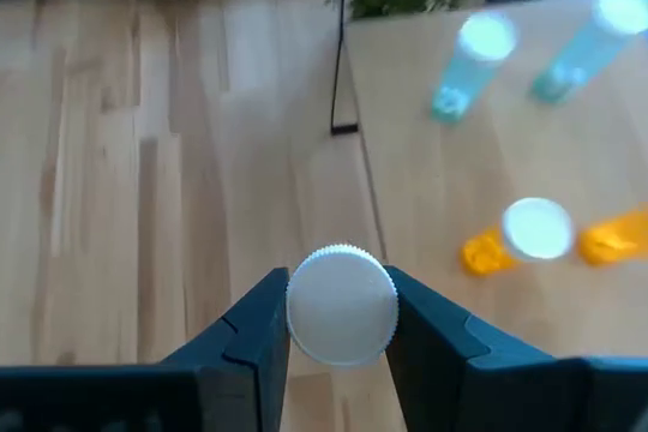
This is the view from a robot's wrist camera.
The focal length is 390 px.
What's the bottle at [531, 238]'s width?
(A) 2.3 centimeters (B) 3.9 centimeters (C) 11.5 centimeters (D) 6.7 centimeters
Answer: (A)
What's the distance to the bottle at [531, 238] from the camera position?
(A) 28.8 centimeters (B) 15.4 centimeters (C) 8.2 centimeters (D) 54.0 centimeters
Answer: (B)
